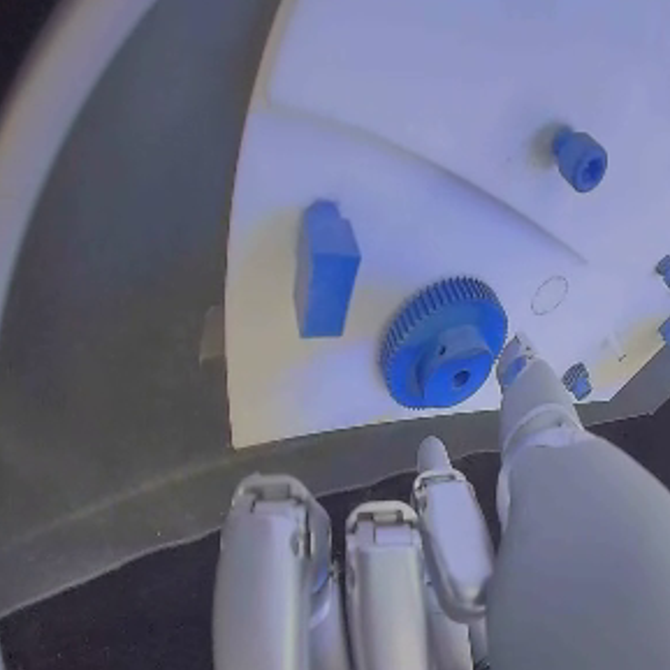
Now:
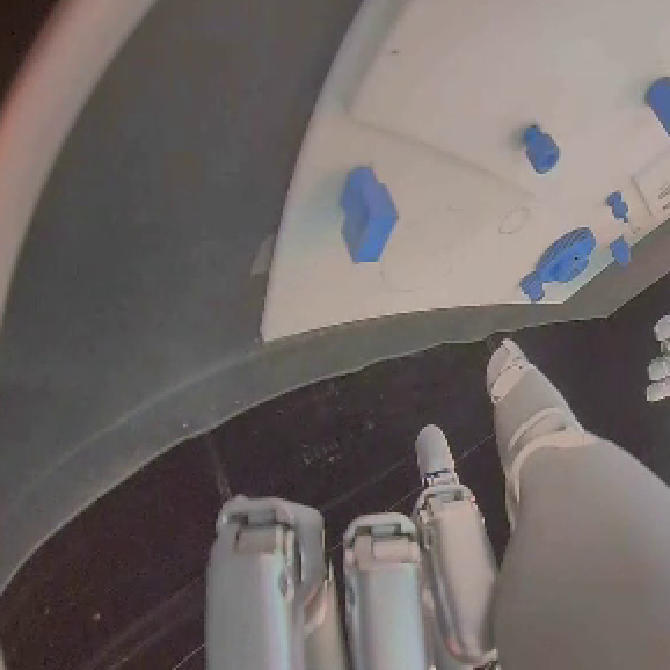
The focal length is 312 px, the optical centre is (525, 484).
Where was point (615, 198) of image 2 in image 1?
[666, 263]
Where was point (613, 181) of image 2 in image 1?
[664, 243]
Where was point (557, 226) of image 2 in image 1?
[602, 302]
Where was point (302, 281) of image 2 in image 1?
[272, 371]
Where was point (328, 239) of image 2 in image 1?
[294, 313]
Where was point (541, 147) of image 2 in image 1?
[578, 152]
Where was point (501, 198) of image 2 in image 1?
[531, 258]
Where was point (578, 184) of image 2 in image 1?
[625, 241]
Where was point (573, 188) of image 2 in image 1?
[620, 248]
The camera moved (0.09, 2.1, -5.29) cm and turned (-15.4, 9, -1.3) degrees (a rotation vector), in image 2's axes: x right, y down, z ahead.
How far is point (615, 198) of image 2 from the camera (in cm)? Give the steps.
Match in image 1: (666, 263)
Lens distortion: too large to triangulate
Estimated depth ≈ 21.0 cm
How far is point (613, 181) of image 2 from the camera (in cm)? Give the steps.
Match in image 1: (664, 243)
Lens distortion: too large to triangulate
Estimated depth ≈ 19.1 cm
